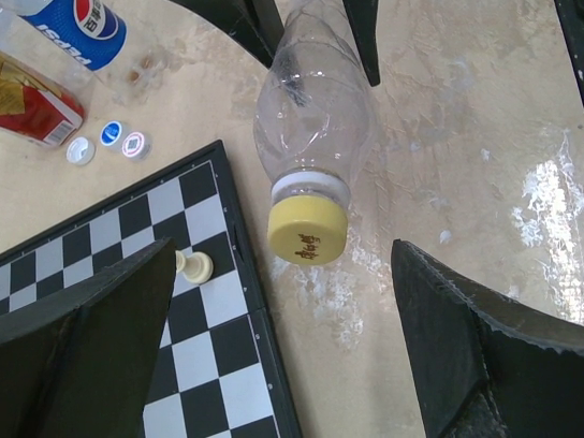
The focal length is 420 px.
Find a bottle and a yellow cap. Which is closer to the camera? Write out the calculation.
Bottle: pixel (314, 126), depth ≈ 17.0 cm
Yellow cap: pixel (309, 223), depth ≈ 14.7 cm
Comparison: 14.7 < 17.0
Answer: yellow cap
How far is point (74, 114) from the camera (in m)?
0.480
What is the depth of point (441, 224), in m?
0.310
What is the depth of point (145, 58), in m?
0.449
